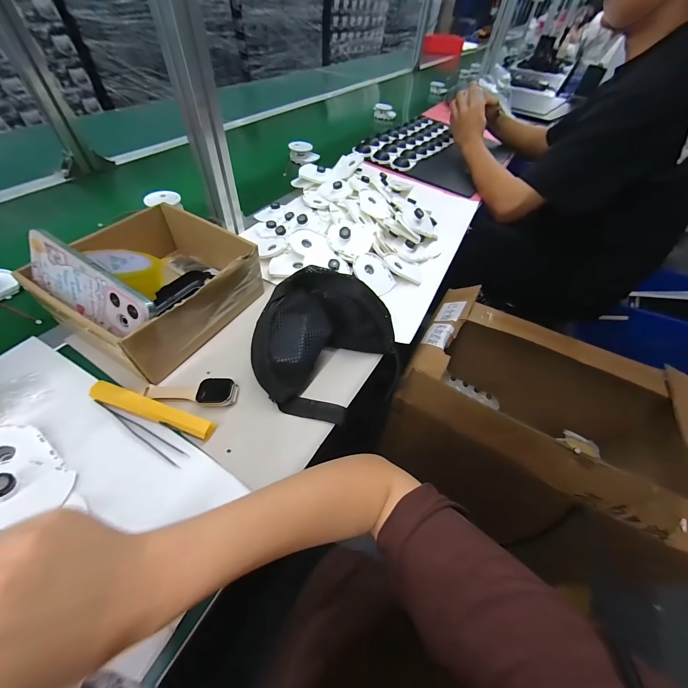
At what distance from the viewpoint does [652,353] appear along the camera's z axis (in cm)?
127.6

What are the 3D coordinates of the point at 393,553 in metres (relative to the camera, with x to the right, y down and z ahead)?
(0.037, 0.154, 0.216)

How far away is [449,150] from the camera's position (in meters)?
0.907

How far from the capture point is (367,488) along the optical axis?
0.256 metres

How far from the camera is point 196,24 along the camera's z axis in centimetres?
35.4

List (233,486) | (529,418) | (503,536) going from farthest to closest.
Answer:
(529,418) > (503,536) > (233,486)

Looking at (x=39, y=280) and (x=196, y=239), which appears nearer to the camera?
(x=39, y=280)

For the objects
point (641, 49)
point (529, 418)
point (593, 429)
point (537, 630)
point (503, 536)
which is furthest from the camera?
point (529, 418)

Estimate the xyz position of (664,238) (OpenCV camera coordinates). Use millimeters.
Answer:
(772, -254, 706)

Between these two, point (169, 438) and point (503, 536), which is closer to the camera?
point (169, 438)

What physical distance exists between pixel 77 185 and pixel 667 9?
50.12 inches

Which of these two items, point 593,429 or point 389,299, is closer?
point 389,299

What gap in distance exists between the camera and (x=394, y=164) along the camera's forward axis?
2.606ft

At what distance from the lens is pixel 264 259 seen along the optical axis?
1.633 ft

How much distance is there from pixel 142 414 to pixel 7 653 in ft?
0.795

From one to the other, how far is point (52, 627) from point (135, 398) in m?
0.246

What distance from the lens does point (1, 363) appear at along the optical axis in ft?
1.170

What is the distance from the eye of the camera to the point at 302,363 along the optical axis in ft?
1.129

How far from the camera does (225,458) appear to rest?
0.312 m

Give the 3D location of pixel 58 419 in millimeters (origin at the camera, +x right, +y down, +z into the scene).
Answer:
(-308, 82, 316)

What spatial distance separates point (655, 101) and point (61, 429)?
1.064 m

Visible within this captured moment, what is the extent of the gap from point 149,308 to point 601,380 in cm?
96.9

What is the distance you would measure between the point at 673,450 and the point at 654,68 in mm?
739
